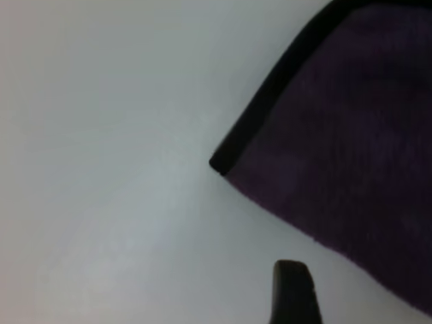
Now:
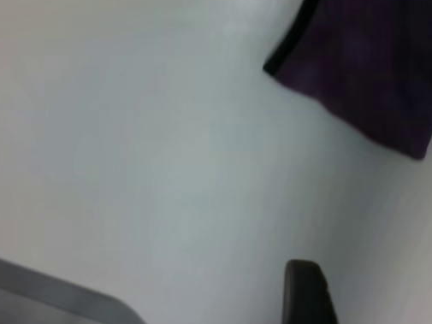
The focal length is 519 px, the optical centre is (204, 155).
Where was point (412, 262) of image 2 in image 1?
out of view
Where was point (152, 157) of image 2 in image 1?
[133, 229]
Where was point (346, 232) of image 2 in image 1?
out of view
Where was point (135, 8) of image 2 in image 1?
out of view
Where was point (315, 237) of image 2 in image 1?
out of view
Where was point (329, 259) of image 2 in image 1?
out of view
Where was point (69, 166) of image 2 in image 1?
out of view
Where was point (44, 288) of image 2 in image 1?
out of view
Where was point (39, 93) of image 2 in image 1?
out of view
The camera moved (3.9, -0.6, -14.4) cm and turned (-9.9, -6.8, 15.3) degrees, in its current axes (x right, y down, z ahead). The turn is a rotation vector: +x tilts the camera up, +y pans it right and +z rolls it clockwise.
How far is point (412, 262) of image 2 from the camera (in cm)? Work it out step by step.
Same point in image 1: out of view, so can't triangulate
Depth by eye ≈ 39.4 cm
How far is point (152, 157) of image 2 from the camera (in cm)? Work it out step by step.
Same point in image 1: (133, 229)
Lens distortion: small
With the camera's turn undone = (133, 229) rotated by (9.9, 6.8, -15.3) degrees = (205, 147)
Disparity in x = 205 - 152 = 53 px
Pixels from centre = 205 - 204 = 1 px
Depth = (focal length · move right - pixels from centre · move ahead) / disparity = (519 · 3.9 - 1 · (-14.4)) / 53 = (2024.1 - (-14.4)) / 53 = 2038.5 / 53 = 38.5 cm
